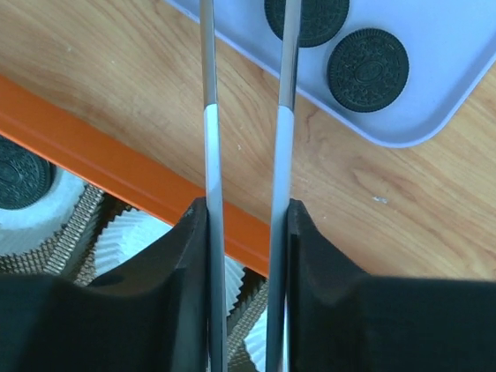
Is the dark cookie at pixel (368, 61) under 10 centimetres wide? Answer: Yep
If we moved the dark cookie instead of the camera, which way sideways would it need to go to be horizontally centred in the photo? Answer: Left
